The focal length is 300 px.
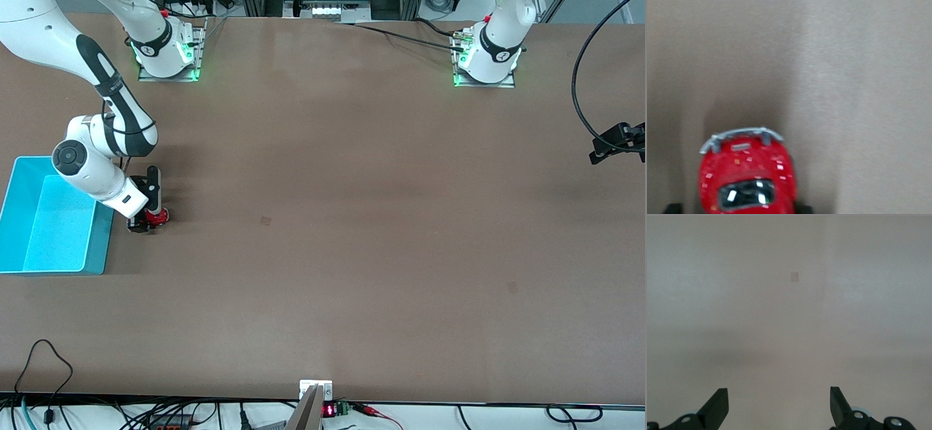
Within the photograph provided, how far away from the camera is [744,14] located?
5.76 inches

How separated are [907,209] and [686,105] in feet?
0.434

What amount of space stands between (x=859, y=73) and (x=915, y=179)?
0.065 meters

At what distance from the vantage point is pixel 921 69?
0.160m

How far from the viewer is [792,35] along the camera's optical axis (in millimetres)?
150

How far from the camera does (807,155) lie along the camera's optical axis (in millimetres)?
157

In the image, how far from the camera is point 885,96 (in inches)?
6.27

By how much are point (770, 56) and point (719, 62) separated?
0.085 ft

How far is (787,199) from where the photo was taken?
13.3cm

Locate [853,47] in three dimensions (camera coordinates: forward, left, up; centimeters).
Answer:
(15.5, -3.2, 3.0)

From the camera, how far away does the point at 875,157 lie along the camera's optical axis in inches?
6.38

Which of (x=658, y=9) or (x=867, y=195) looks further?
(x=867, y=195)

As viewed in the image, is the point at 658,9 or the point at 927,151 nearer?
the point at 658,9

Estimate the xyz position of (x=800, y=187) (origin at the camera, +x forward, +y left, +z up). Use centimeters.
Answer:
(15.9, -0.5, -4.3)

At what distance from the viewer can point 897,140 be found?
16.2cm

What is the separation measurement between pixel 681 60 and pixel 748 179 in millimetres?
69

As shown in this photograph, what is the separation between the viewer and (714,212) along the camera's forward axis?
0.404 ft

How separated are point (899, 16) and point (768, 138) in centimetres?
9.1

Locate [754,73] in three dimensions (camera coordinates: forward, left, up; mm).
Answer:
(150, 18, 17)

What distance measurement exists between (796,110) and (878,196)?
6.6 centimetres

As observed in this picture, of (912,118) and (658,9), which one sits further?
(912,118)
